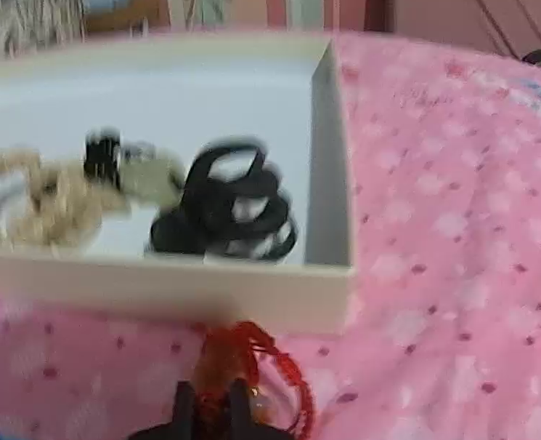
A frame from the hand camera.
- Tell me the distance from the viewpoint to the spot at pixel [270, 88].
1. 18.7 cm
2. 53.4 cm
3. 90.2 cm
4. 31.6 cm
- 4
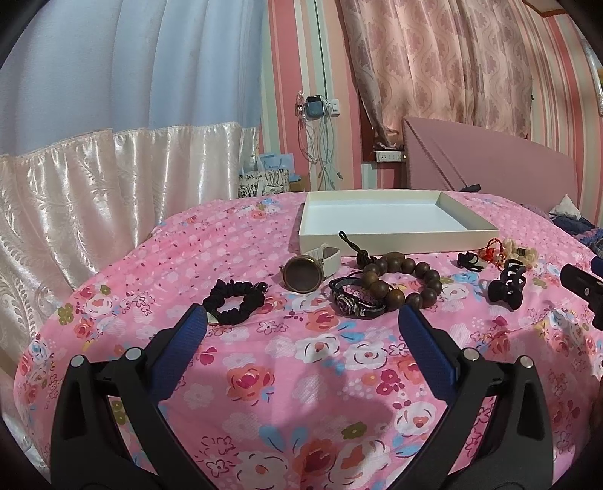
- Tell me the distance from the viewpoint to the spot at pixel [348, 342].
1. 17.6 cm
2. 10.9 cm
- 1
